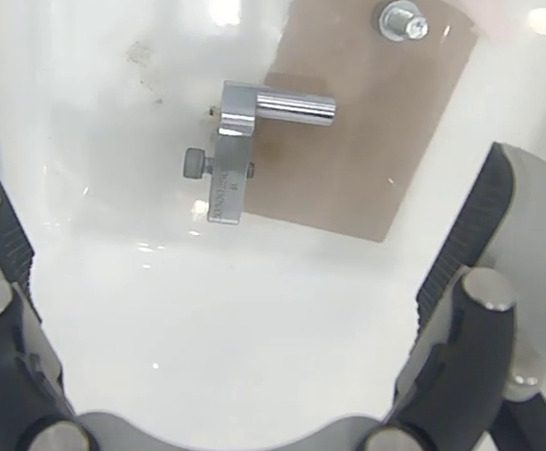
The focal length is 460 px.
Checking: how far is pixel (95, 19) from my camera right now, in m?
0.128 metres
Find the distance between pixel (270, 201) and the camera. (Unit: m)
0.171 metres
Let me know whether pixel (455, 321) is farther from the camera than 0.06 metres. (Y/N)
Y
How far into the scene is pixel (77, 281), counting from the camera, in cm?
18.3 centimetres
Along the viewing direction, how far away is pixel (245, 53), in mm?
140 millimetres
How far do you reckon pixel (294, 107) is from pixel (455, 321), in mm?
83 millimetres
